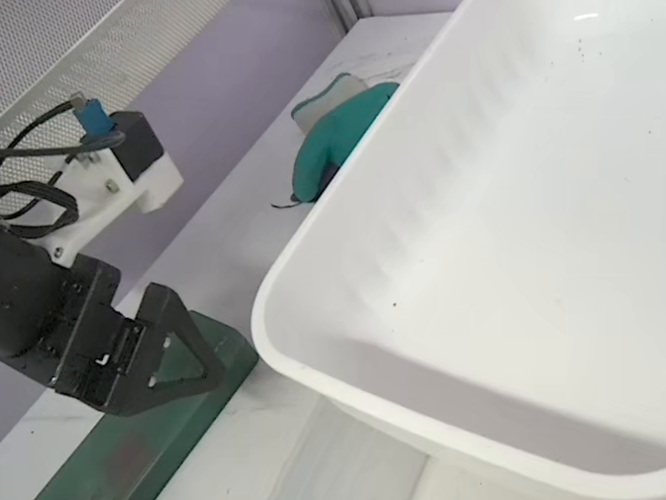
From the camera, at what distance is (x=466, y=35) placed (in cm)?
44.4

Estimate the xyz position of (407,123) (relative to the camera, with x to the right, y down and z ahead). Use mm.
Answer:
(47, -69, 415)

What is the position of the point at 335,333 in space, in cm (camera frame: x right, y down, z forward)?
(0.3, 4.6, 37.7)

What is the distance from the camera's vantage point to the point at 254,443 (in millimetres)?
420

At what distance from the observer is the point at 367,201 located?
397 mm

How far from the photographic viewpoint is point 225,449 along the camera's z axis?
1.411 feet

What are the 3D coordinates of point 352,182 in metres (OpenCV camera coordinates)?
(0.014, -0.033, 0.390)

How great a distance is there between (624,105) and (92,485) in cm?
40.7

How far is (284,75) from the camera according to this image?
76.1cm

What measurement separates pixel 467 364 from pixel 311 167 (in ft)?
0.808

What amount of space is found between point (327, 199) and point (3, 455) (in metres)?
0.362

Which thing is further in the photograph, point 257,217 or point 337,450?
point 257,217

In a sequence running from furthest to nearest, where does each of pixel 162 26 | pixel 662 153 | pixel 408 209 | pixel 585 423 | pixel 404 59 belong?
pixel 404 59, pixel 162 26, pixel 408 209, pixel 662 153, pixel 585 423

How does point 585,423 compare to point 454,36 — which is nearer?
point 585,423

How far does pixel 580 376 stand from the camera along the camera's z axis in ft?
1.010

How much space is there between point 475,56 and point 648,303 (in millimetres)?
205

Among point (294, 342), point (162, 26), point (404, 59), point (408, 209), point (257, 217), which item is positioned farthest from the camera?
point (404, 59)

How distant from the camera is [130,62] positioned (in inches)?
19.99

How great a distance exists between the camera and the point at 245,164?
675mm

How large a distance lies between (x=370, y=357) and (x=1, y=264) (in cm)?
18.8

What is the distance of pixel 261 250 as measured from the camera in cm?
56.3

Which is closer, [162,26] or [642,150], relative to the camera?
[642,150]

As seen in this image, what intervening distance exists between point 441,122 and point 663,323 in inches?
7.47
